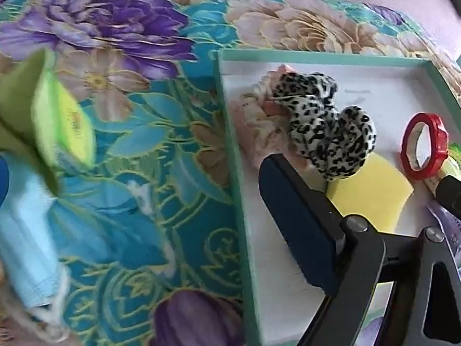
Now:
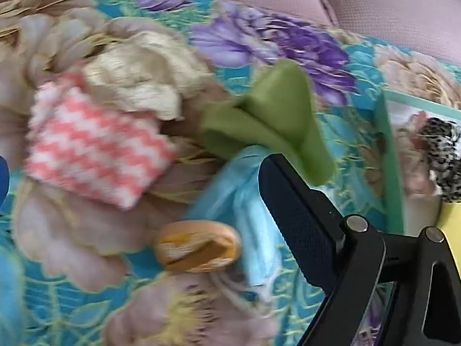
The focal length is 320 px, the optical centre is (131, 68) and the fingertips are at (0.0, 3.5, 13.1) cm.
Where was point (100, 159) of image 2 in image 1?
out of view
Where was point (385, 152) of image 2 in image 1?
[225, 127]
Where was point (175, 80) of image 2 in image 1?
out of view
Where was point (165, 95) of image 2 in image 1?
out of view
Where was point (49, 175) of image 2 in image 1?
out of view
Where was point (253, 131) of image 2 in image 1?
out of view
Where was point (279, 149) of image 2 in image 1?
[18, 153]
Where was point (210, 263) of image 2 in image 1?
out of view
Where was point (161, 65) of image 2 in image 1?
out of view
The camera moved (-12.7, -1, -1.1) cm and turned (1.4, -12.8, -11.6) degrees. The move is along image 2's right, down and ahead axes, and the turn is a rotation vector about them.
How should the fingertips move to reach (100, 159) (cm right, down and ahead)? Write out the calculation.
Same point in image 1: out of view, so can't triangulate
Estimated depth ≈ 21.4 cm
Right of the camera ≈ -2.1 cm
Down from the camera ≈ 6.3 cm
Offset = (right, down, depth) - fingertips = (-2.1, 6.3, 21.4) - (0.0, 3.5, 13.1) = (-2.1, 2.8, 8.3) cm
Between the fingers? no
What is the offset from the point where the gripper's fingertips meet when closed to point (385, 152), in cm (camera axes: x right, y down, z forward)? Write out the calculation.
Same point in image 1: (225, 127)
Lens distortion: too large to triangulate
Estimated depth ≈ 21.9 cm
Right of the camera ≈ 23.6 cm
Down from the camera ≈ 7.8 cm
Offset = (right, down, depth) - fingertips = (23.6, 7.8, 21.9) - (0.0, 3.5, 13.1) = (23.6, 4.3, 8.8) cm
Between the fingers? no
